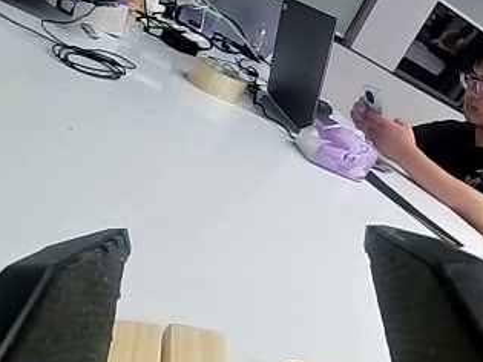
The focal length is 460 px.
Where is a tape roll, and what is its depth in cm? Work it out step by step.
Pixel: (209, 75)
Edge pixels: (192, 66), (243, 92)
Apparent span = sqrt((243 - 192)^2 + (92 - 66)^2) = 57 px
Real span ≈ 10.7 cm
Depth = focal length * real span / apparent span = 460 * 10.7 / 57 = 86.4 cm
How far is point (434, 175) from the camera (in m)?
1.062
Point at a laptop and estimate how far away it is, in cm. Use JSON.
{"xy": [304, 34], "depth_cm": 98.3}
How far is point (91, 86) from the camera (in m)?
0.585
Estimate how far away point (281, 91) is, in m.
1.107
